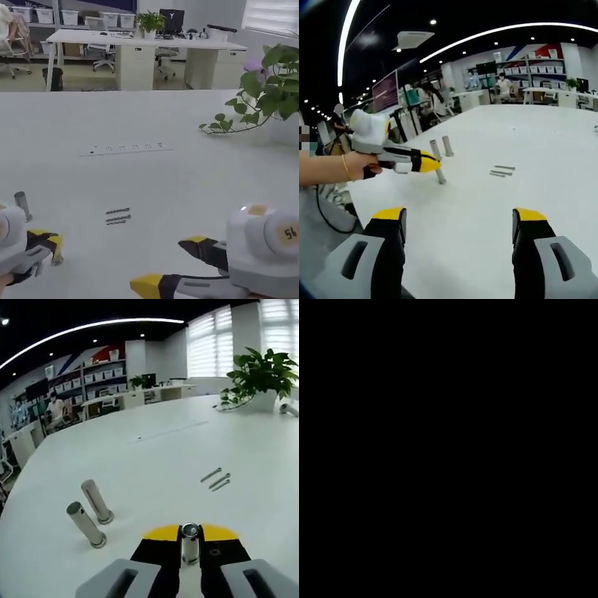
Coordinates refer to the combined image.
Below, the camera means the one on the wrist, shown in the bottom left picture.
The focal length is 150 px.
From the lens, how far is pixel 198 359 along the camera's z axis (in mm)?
3251

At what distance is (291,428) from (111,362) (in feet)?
16.528

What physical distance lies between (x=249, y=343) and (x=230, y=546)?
3.027 m

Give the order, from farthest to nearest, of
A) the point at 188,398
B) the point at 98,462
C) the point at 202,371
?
the point at 202,371 > the point at 188,398 > the point at 98,462

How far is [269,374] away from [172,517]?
0.748 m

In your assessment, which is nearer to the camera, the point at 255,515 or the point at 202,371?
the point at 255,515

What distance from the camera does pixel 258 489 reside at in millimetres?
187

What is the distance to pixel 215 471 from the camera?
0.256 metres

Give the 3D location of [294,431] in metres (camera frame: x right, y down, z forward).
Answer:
(0.496, -0.071, 0.349)

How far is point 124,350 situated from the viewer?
4345mm

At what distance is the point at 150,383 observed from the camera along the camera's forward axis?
336.8 cm

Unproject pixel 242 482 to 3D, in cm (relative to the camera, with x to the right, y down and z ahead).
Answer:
(15.0, 5.6, 21.2)

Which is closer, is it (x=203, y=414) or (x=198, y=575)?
(x=198, y=575)

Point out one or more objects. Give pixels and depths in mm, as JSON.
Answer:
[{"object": "held pin", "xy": [191, 544], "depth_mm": 105}]

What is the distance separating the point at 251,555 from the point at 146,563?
5.18 inches

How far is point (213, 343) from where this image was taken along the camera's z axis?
2625mm

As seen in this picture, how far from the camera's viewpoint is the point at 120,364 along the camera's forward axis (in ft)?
14.447

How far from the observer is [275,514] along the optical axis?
13.7 centimetres
